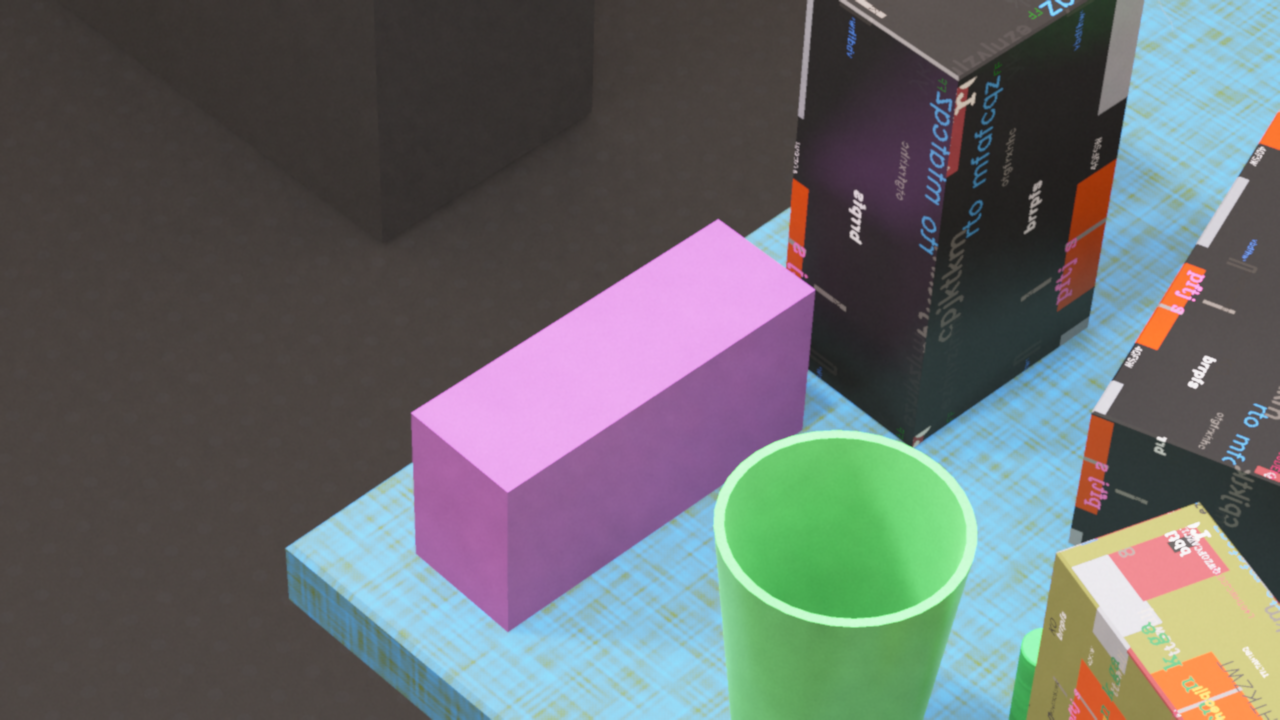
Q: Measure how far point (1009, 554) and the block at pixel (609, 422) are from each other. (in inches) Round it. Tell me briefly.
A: Close to 6 inches.
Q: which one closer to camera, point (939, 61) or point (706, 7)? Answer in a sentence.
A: Point (939, 61) is the nearer one.
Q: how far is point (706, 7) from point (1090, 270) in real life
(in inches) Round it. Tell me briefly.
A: 55 inches or so.
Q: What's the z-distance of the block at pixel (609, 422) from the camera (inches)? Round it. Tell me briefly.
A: About 42 inches.
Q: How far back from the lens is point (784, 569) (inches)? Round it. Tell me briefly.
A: Maybe 40 inches.
